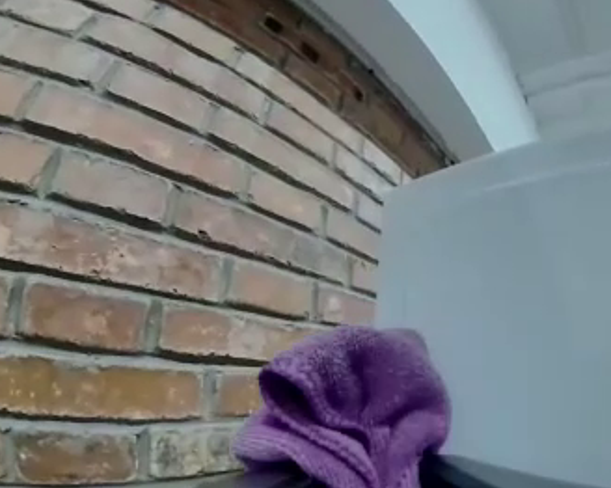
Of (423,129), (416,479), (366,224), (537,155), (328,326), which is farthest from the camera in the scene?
(423,129)

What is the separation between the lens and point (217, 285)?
293mm

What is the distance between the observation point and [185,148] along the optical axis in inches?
12.22

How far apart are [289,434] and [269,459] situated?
10 millimetres

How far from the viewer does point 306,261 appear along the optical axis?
372 millimetres

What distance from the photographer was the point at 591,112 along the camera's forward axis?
5.573 ft

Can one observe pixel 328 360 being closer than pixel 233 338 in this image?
Yes

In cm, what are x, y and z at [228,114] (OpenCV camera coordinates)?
(-9.6, -16.0, 35.2)

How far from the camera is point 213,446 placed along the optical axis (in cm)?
23.7

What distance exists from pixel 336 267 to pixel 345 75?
1.223ft

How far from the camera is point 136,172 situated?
10.80 inches

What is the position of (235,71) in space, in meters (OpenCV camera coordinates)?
(-0.097, -0.230, 0.372)

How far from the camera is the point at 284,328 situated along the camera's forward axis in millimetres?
326

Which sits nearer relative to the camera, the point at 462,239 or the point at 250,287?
the point at 462,239

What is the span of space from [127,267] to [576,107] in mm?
3110

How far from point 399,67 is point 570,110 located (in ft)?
8.510

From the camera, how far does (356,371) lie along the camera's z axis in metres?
0.082

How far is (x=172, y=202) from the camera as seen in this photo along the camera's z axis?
0.289 m

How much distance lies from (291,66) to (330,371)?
481 millimetres

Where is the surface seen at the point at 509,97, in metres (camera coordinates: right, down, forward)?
(0.872, -0.731, 1.068)

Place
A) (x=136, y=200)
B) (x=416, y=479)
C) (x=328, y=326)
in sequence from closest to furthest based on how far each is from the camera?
(x=416, y=479)
(x=136, y=200)
(x=328, y=326)

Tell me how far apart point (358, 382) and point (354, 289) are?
1.113 ft

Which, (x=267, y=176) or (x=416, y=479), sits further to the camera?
(x=267, y=176)
